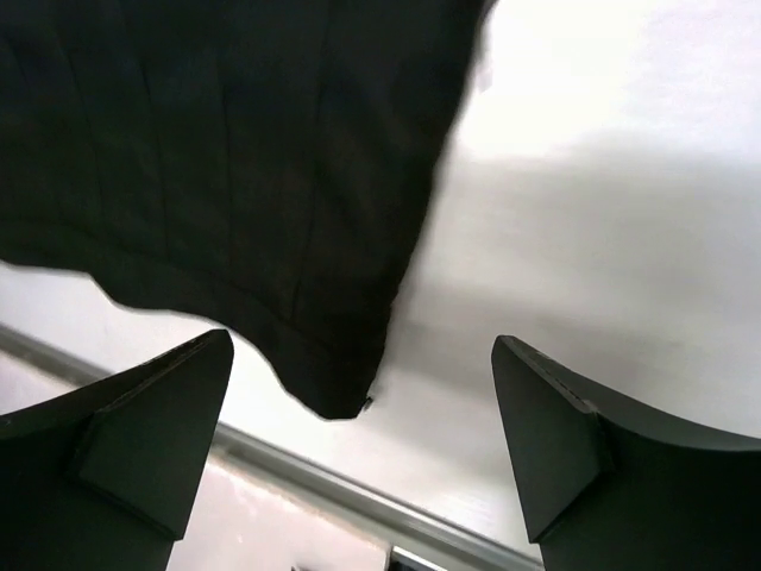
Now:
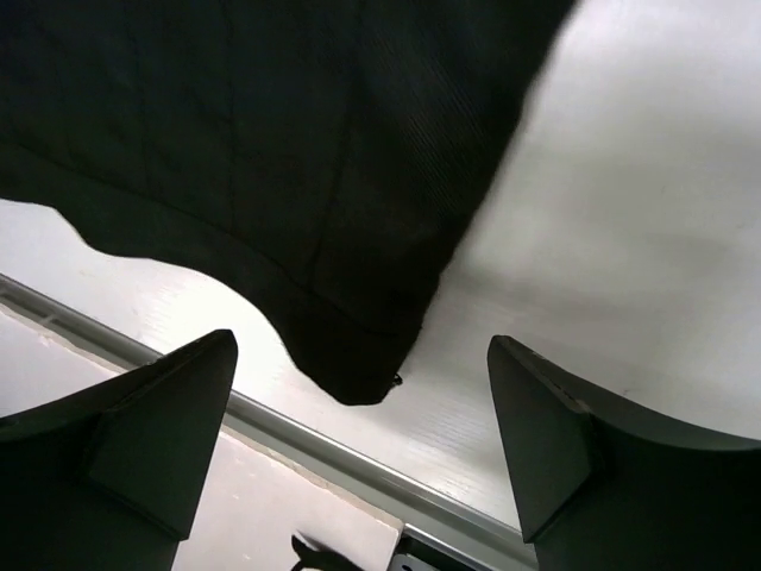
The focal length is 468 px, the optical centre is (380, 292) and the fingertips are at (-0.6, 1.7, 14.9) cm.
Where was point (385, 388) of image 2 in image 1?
[359, 404]
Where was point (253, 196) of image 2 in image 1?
[249, 255]
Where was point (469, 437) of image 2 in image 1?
[446, 460]
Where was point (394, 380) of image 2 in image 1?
[366, 398]
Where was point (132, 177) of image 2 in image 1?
[154, 247]
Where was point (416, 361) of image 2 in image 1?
[387, 385]
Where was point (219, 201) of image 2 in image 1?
[222, 261]
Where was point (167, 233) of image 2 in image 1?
[181, 289]
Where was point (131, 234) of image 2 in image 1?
[152, 292]
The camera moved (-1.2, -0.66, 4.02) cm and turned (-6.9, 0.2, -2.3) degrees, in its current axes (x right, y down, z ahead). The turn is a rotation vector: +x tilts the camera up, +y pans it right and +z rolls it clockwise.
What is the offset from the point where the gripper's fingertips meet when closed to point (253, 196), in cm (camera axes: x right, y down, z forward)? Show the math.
In image 1: (249, 255)
Lens distortion: small
With the camera's turn undone = (249, 255) rotated by (6.9, -0.2, 2.3) degrees = (248, 192)
Shift in x = 248 - 253 = -5 px, too small to triangulate
Depth ~ 17.0 cm
Right of the camera = (x - centre x) * depth / focal length = (253 - 380) * 17.0 / 468 = -4.6 cm
Down from the camera = (y - centre y) * depth / focal length = (196 - 292) * 17.0 / 468 = -3.5 cm
From the fingertips = (right, down, depth) - fingertips = (-4.6, -3.5, 17.0) - (-0.6, 1.7, 14.9) = (-4.0, -5.2, 2.1) cm
Is that point where the fingertips would close? no
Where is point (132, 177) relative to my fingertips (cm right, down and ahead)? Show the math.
In image 1: (154, 247)
Lens distortion: small
With the camera's turn undone = (154, 247) rotated by (6.9, -0.2, 2.3) degrees = (151, 180)
Shift in x = 151 - 132 = 19 px
Pixels from centre = 151 - 380 = -229 px
Depth = (focal length * move right - pixels from centre * move ahead) / shift = (468 * (-1.2) - (-229) * 4.02) / 19 = (-561.6 - (-920.58)) / 19 = 358.98 / 19 = 18.9 cm
Right of the camera ~ -10.2 cm
Down from the camera ~ -4.7 cm
From the fingertips = (right, down, depth) - fingertips = (-10.2, -4.7, 18.9) - (-0.6, 1.7, 14.9) = (-9.6, -6.4, 4.0) cm
Is that point where the fingertips would close? no
